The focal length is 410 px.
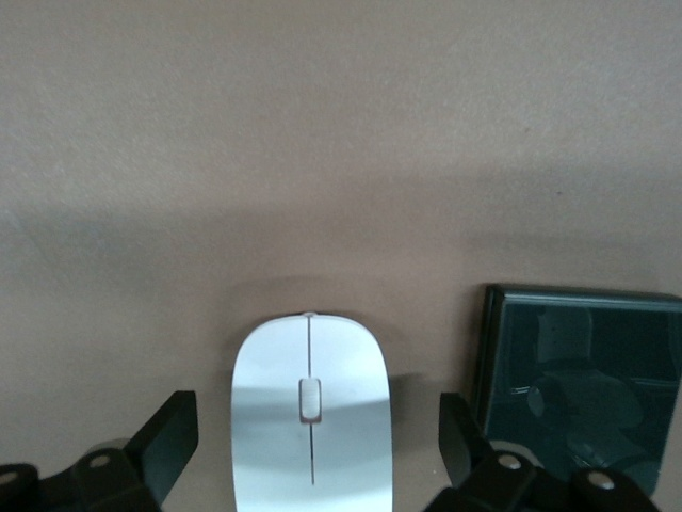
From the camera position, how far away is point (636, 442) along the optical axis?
0.517 ft

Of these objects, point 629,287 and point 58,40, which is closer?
point 58,40

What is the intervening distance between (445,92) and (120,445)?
181mm

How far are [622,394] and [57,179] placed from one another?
220 millimetres

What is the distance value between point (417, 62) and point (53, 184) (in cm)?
13.3

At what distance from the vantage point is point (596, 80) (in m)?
0.143

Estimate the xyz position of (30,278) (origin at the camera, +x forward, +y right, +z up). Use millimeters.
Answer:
(149, -114, -7)

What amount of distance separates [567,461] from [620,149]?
0.119 m

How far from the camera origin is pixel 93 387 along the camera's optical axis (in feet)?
0.517

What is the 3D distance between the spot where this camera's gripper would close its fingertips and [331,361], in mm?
37

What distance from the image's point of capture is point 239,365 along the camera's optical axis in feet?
0.469

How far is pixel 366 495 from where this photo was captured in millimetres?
143

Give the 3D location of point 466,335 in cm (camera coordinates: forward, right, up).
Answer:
(15.9, 4.7, -2.9)

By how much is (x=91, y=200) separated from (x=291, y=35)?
9.0 cm

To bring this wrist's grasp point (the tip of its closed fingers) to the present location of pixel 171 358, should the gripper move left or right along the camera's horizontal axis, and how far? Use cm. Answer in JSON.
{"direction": "left", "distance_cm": 5.6}

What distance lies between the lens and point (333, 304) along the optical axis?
15.5cm

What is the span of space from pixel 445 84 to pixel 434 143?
20 mm

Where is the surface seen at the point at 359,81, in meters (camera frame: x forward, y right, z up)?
(0.141, 0.005, 0.061)

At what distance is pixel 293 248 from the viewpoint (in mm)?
151

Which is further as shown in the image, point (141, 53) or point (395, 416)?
point (395, 416)

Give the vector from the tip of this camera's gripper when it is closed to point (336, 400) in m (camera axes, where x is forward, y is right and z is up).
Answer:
(-0.024, 0.008, 0.015)

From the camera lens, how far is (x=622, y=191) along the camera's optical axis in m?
0.151

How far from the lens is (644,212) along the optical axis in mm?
152

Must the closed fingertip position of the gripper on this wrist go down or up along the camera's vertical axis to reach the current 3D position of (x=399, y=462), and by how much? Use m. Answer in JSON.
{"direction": "down", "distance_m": 0.020}
